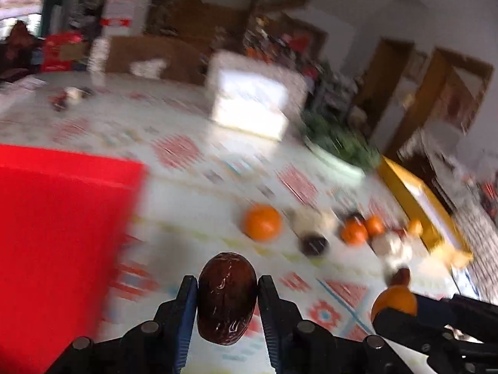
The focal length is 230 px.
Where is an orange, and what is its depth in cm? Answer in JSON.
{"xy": [261, 219], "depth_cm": 21.4}
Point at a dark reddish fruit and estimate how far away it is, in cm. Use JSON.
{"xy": [227, 279], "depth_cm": 11.7}
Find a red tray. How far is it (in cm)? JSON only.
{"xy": [35, 271], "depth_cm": 13.5}
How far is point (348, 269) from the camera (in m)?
0.24
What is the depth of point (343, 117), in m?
3.41
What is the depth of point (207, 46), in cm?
282.1
